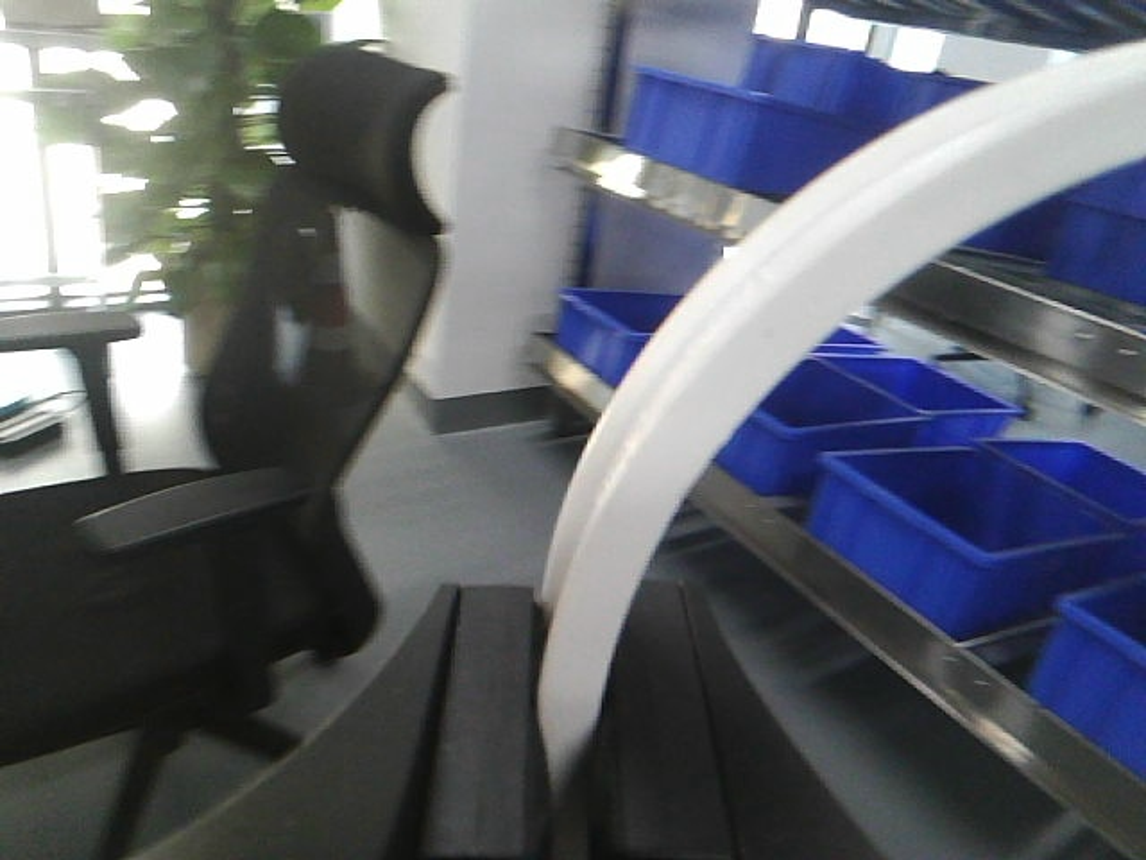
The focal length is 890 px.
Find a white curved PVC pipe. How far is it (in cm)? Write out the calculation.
Location: (717, 343)
Endpoints: (552, 617), (1067, 62)
Size in the image = sqrt((1067 - 552)**2 + (617 - 62)**2) = 757 px
Physical size ~ 6.9 cm
Depth = focal length * physical size / size in the image = 890 * 6.9 / 757 = 8.1 cm
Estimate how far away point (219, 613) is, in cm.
108.5
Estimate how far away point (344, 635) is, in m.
1.257
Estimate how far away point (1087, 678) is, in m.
1.240
